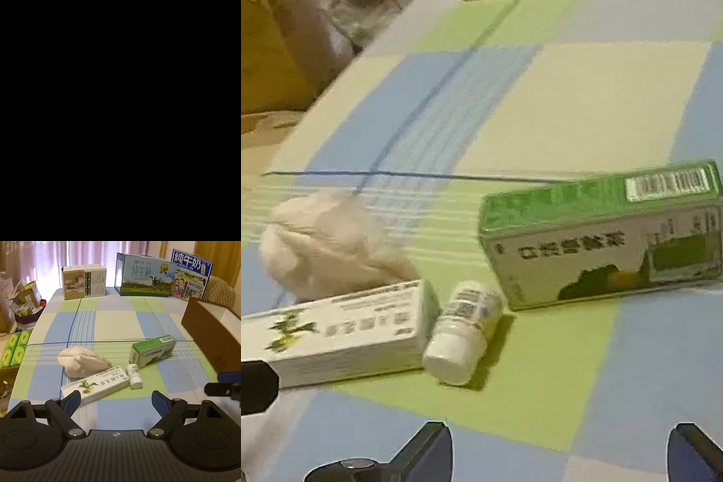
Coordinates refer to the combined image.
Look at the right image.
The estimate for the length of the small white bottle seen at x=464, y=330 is 5.2 centimeters.
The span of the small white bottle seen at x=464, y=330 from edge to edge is 2.7 centimeters.
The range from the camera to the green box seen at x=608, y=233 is 28.1 centimeters.
